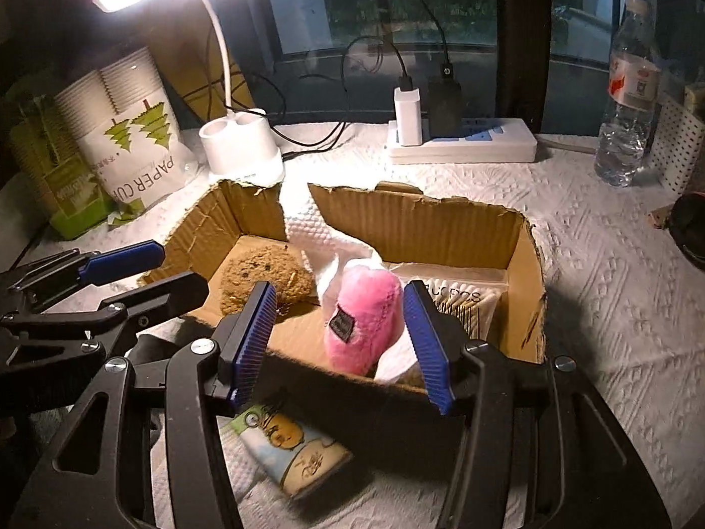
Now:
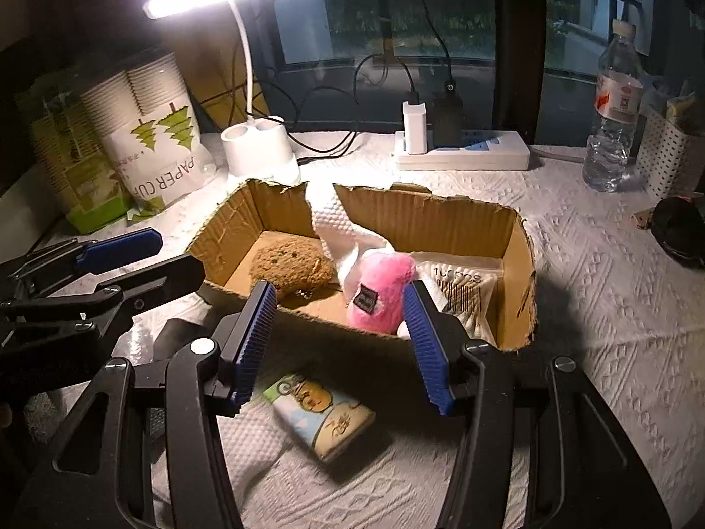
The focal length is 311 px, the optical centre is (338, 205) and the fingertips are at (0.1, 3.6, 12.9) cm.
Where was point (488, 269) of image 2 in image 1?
[490, 282]
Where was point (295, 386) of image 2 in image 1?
[264, 419]
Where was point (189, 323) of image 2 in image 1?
[159, 339]
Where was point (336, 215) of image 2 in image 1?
[312, 222]
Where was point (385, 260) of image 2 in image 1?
[363, 279]
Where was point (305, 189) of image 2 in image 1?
[279, 191]
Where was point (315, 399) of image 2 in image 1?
[284, 434]
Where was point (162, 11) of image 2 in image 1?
[116, 4]
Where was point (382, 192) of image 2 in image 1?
[366, 193]
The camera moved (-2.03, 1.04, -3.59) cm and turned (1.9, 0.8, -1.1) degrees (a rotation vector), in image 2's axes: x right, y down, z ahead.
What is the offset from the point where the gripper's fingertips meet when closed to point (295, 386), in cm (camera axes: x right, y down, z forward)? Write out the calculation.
Same point in image 1: (264, 419)
Lens distortion: too large to triangulate
Estimated depth ≈ 18.0 cm
Right of the camera ≈ -2.9 cm
Down from the camera ≈ 12.1 cm
From the fingertips = (right, down, depth) − fingertips = (-2.9, 12.1, 18.0) − (0.1, 3.6, 12.9) = (-3.0, 8.5, 5.1) cm
Between the fingers? no
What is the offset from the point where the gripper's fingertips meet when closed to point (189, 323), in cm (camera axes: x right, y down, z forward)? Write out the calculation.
Same point in image 1: (159, 339)
Lens distortion: too large to triangulate
Estimated depth ≈ 23.8 cm
Right of the camera ≈ -13.2 cm
Down from the camera ≈ 10.4 cm
From the fingertips = (right, down, depth) − fingertips = (-13.2, 10.4, 23.8) − (0.1, 3.6, 12.9) = (-13.3, 6.8, 10.9) cm
Between the fingers? no
